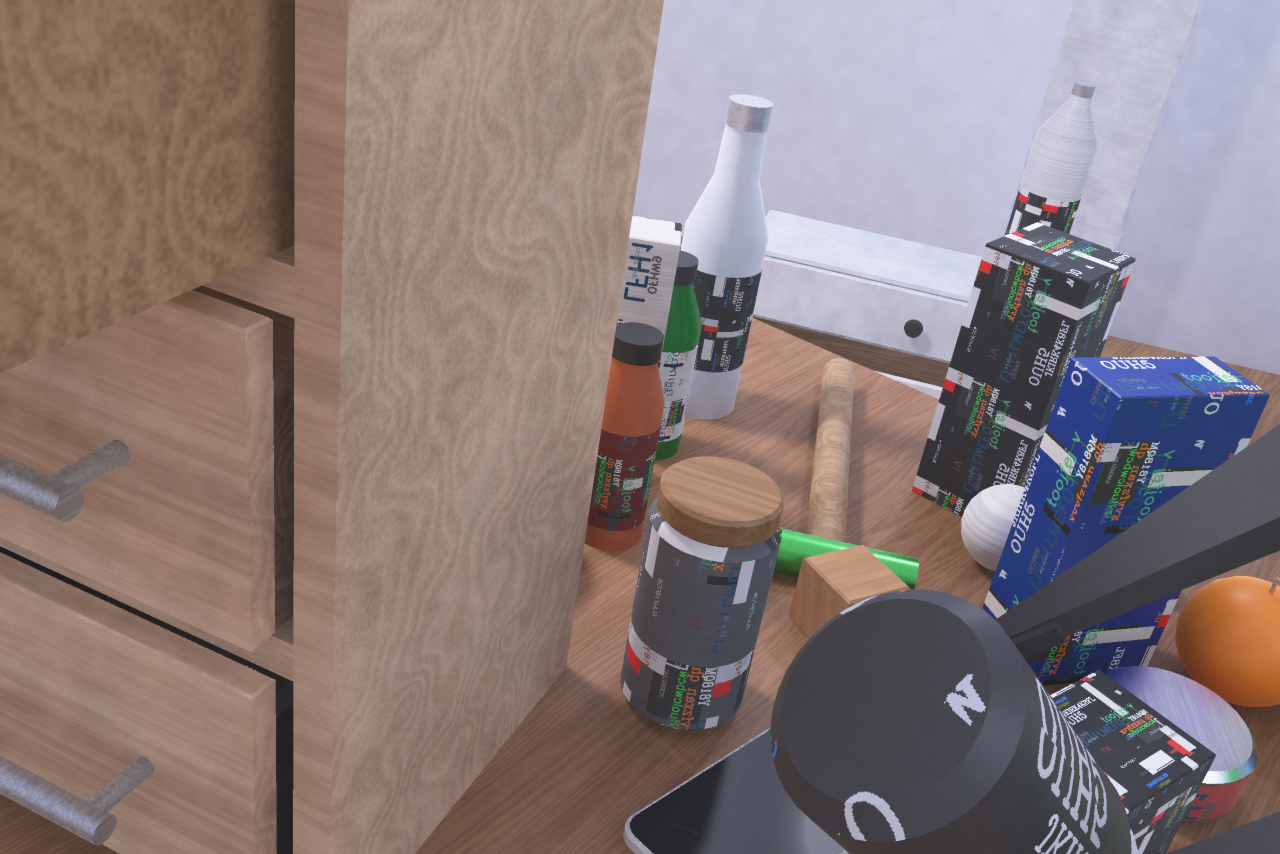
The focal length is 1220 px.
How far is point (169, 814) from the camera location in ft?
1.51

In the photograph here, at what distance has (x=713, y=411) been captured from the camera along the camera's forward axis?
0.91 metres

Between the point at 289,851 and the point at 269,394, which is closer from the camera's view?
the point at 269,394

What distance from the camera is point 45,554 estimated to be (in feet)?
1.40

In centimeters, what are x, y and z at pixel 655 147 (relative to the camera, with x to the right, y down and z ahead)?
(4.1, -74.0, 322.6)

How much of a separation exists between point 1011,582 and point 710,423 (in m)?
0.29

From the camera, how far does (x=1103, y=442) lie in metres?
0.60

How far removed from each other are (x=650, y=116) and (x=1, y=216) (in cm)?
303.8

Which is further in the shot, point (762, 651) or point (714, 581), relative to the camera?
point (762, 651)

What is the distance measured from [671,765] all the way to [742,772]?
3.5 cm

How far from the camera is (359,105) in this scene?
12.50 inches

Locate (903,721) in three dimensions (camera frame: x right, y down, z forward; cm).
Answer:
(6.0, 6.7, 27.7)

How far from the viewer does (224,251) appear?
1.073ft

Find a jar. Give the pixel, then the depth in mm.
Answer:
(701, 591), 570 mm

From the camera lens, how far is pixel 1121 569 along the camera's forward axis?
1.069ft

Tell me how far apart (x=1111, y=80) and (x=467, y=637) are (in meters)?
2.40

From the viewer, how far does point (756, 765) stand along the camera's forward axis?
1.951 feet

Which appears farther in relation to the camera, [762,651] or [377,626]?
[762,651]
